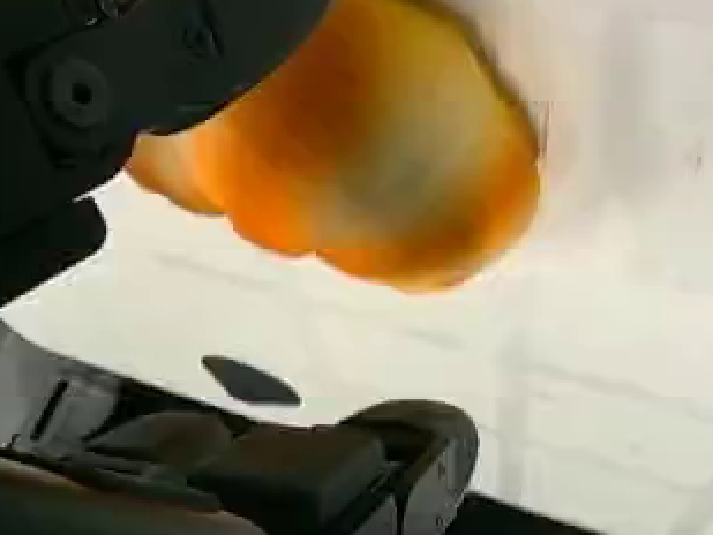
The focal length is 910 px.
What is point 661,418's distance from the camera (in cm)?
31.6

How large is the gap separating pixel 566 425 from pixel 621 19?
215mm

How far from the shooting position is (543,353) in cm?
30.4

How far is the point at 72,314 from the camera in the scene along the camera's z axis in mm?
466

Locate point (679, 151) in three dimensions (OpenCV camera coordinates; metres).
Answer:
(0.067, -0.024, 0.194)

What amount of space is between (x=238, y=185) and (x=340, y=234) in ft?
0.069

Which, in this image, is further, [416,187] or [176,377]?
[176,377]

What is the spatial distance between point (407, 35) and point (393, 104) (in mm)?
13

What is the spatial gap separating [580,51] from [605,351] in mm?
131

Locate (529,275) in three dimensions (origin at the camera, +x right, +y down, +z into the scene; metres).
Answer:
(0.049, 0.003, 0.262)

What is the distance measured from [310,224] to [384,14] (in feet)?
0.133

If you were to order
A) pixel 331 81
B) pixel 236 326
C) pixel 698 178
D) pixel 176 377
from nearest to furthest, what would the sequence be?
1. pixel 331 81
2. pixel 698 178
3. pixel 236 326
4. pixel 176 377

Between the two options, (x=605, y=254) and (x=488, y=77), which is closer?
(x=488, y=77)

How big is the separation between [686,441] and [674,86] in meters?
0.184

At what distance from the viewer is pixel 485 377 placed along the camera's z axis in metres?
0.339

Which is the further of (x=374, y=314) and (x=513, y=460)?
(x=513, y=460)

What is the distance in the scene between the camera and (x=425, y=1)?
18.3cm

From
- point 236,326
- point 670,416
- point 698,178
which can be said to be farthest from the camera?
point 236,326

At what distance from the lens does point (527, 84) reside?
193 mm

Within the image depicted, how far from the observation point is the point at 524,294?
272 millimetres

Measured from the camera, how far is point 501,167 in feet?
0.602

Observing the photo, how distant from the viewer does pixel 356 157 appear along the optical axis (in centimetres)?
16.6

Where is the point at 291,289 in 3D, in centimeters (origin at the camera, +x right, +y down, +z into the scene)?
(-2.4, 0.8, 33.2)
